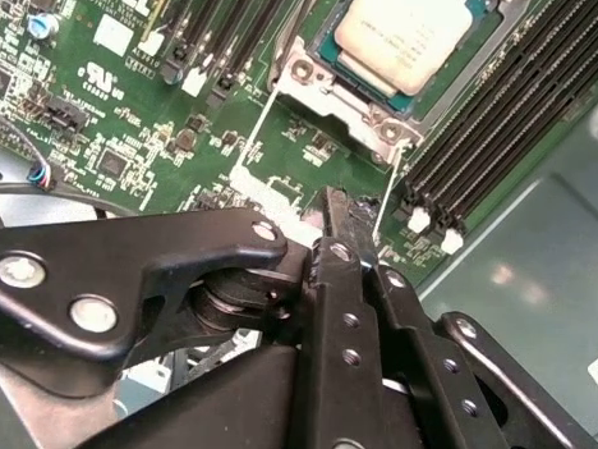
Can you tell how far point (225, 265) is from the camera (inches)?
~4.0 in.
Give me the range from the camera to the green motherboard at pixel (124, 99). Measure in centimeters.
~22.3 cm.
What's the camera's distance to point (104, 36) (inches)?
~8.3 in.
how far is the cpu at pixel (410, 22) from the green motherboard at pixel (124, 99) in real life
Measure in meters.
~0.124 m.
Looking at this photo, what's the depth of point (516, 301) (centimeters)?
~20.3 cm.
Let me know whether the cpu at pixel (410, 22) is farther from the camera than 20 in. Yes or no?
No.
